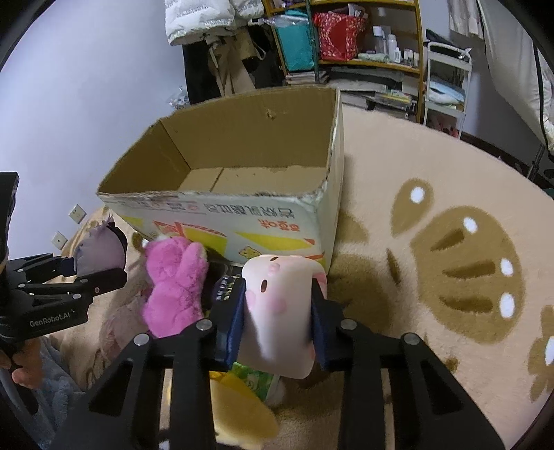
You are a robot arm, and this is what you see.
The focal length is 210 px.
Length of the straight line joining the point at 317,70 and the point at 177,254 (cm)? 97.7 cm.
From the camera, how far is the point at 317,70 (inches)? 29.6 in.
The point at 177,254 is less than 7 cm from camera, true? No.
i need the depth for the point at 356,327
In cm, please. 7.4 cm.
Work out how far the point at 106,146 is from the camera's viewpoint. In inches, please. 33.1 in.
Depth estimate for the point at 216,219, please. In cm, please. 13.8 cm.
